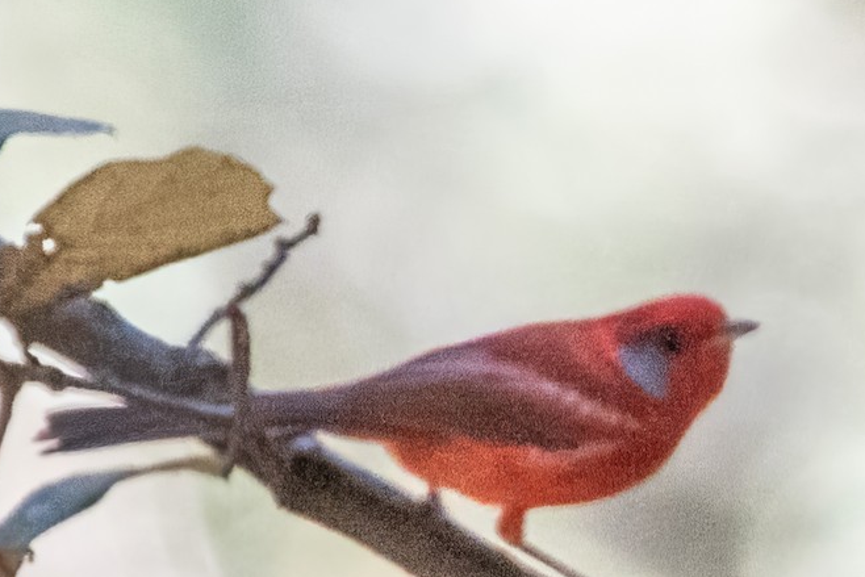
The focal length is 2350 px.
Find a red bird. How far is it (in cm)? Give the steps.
Location: (497, 409)
Edges: (55, 446), (718, 383)
Span in pixels = √((718 - 55)² + (446 - 383)²) = 666 px
Actual span ≈ 12.7 cm
Distance = focal length × actual span / span in pixels = 2350 × 12.7 / 666 = 44.8 cm
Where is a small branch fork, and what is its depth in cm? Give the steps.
Location: (258, 279)
Edges: (188, 347), (317, 214)
Span in pixels = √((317 - 188)² + (347 - 214)²) = 185 px
Actual span ≈ 2.7 cm
Distance = focal length × actual span / span in pixels = 2350 × 2.7 / 185 = 34.3 cm
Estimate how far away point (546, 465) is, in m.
0.45
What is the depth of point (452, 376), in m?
0.43
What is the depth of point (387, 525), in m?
0.41
